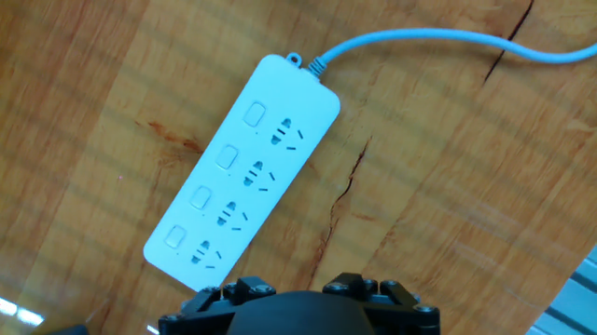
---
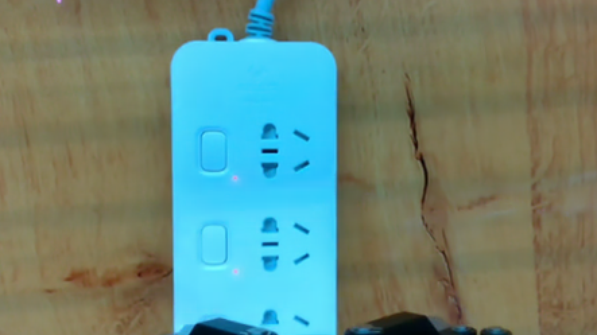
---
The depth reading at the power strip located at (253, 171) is 27.6 centimeters.
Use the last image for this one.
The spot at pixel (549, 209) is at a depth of 30.8 centimeters.
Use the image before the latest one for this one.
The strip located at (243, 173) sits 35.3 centimeters from the camera.
